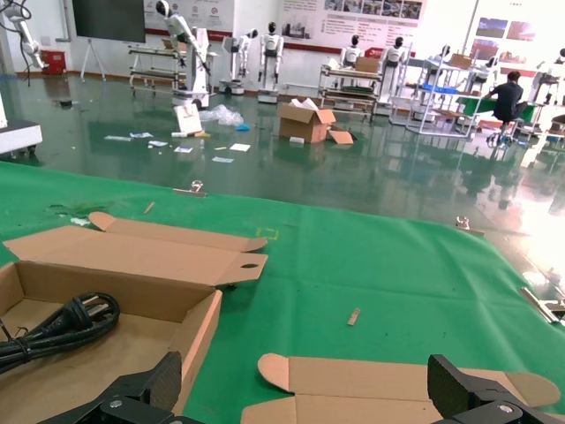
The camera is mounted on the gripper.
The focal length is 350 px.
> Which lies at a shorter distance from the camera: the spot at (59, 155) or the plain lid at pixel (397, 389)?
The plain lid at pixel (397, 389)
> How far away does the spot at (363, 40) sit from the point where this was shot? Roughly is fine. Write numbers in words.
Five hundred twenty-one centimetres
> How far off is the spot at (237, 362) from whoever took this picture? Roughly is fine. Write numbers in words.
Thirty-six centimetres
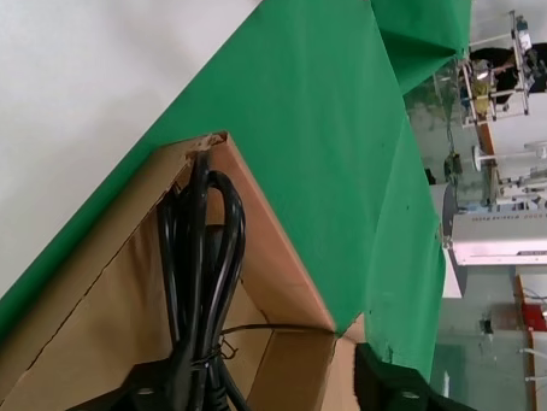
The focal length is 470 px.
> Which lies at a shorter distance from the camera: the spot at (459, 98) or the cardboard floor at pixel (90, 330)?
The cardboard floor at pixel (90, 330)
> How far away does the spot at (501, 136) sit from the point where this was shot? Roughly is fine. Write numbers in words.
Five hundred twenty-eight centimetres
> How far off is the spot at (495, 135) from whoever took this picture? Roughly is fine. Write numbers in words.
Five hundred thirty centimetres
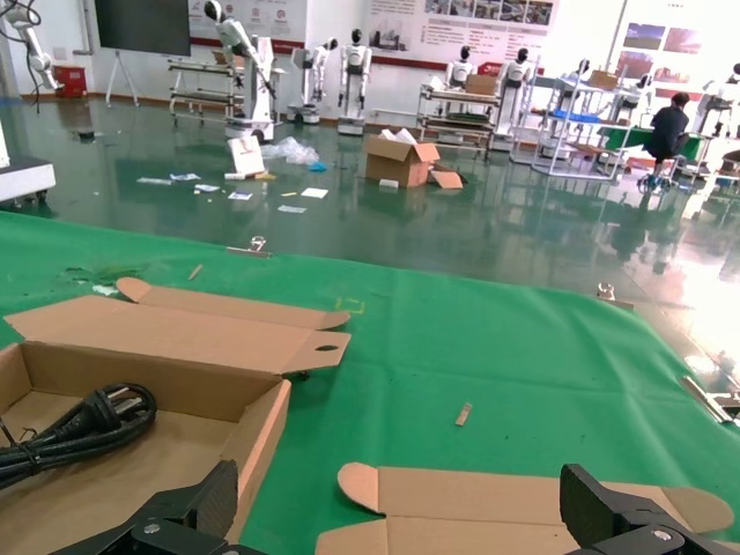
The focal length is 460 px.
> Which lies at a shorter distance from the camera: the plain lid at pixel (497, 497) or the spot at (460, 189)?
The plain lid at pixel (497, 497)
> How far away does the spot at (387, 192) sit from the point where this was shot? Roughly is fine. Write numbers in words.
Three hundred ninety-two centimetres
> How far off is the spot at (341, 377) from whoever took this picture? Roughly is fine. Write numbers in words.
Forty-eight centimetres
